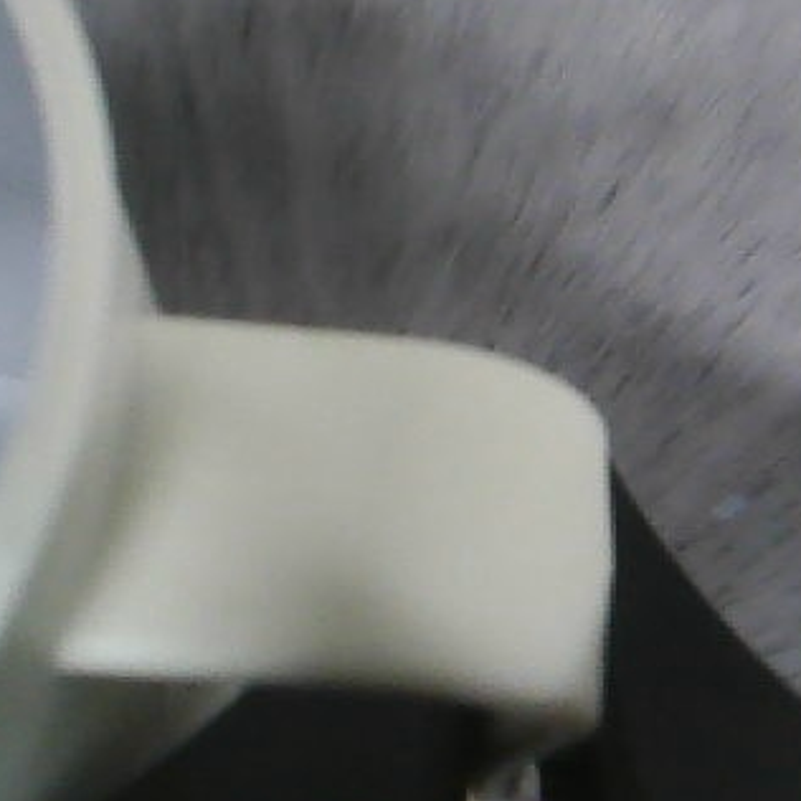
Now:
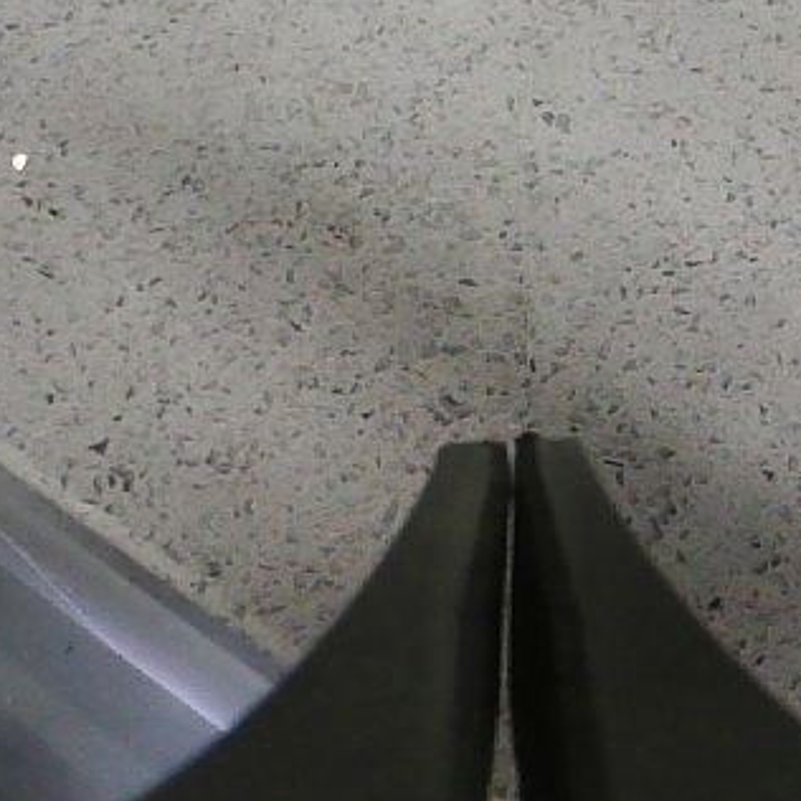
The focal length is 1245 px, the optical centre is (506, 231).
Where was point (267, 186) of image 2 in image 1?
out of view
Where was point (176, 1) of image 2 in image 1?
out of view
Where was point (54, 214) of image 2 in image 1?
out of view
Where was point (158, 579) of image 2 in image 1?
out of view
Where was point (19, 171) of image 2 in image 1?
out of view
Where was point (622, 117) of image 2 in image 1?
out of view
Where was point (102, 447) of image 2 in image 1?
out of view
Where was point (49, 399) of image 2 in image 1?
out of view
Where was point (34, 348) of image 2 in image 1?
out of view
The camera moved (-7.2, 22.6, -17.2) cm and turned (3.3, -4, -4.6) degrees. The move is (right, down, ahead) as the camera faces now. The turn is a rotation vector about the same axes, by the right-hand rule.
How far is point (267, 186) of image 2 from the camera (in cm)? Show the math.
In image 1: out of view, so can't triangulate
Depth by eye ≈ 25.6 cm
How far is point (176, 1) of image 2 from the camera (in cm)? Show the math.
In image 1: out of view, so can't triangulate
Depth by eye ≈ 28.0 cm
